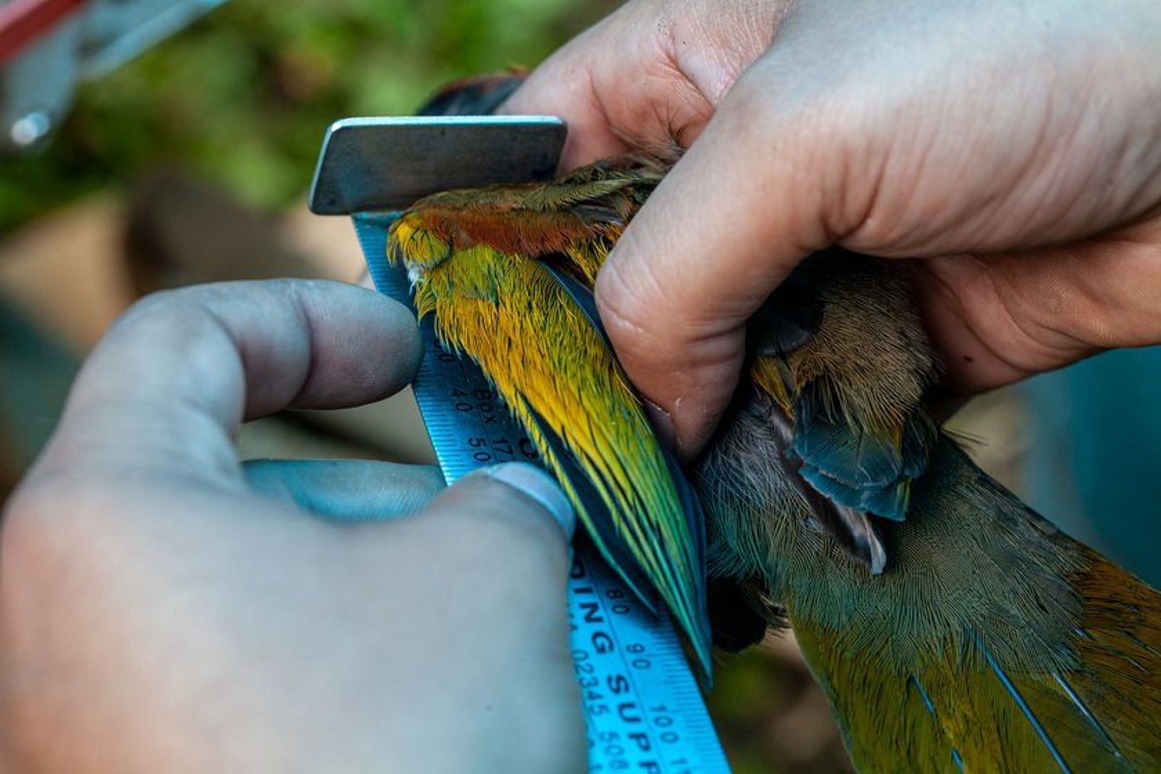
The silver metal bracket near 429,158: how much farther than the point at 554,433, in m? Leave out the unit. Answer: 0.041
i need the depth for the point at 136,331
(in m) Leave out the unit. Answer: 0.207
Can you tell how far the point at 199,612 is from the camera, in m? Leave out the unit. Answer: 0.184
depth from camera for the point at 516,567
(in m) Leave out the unit. Answer: 0.203
Calculate the distance from the silver metal bracket near 429,158 to the point at 516,567. (in m) Leave out the unit. Answer: 0.101
If you stretched a string from the point at 199,612 straight to the point at 136,331, how long would it be, in m? Leave out the unit. Answer: 0.041
